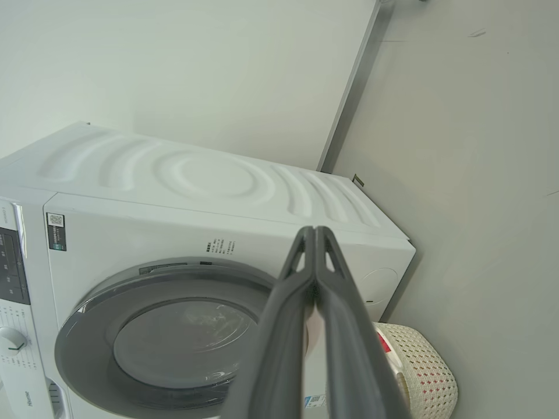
Depth comparison of the spot at (32, 43) and the spot at (515, 234): the farther is the spot at (32, 43).
The spot at (191, 193) and the spot at (418, 224) differ in depth, and the closer of them is the spot at (191, 193).
The camera sees the spot at (551, 297) at a depth of 0.353 meters.
The segment joining the spot at (341, 202) and the spot at (418, 224) has a length of 0.181 meters.
